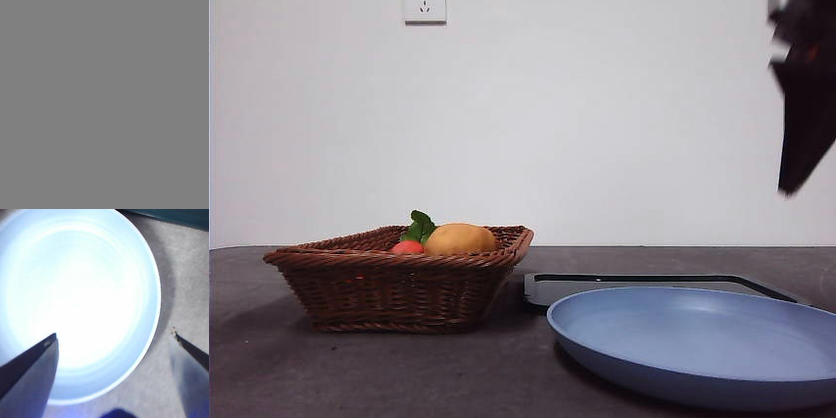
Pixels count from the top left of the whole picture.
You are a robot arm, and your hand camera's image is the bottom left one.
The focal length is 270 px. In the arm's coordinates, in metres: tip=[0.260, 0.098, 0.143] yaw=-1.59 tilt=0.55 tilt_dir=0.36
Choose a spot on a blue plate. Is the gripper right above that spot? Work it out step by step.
Blue plate: at (64, 295)
Going straight down, the gripper lands at: (142, 333)
Error right in the image: about -0.082 m
Error up in the image: about 0.037 m
Image right, in the arm's axes = (cos(yaw), sin(yaw)) = (cos(-1.59), sin(-1.59)) = (-0.019, -1.000)
Image up, in the arm's axes = (-sin(yaw), cos(yaw)) = (1.000, -0.019)
Move = error right * image right + error up * image up = -0.082 * (-0.019, -1.000) + 0.037 * (1.000, -0.019) = (0.039, 0.081) m
Goal = tip + move = (0.260, 0.098) + (0.039, 0.081) = (0.299, 0.179) m
Length of the move = sqrt(0.039^2 + 0.081^2) = 0.090 m
Lined up (within 0.02 m)? 0.090 >= 0.02, so no
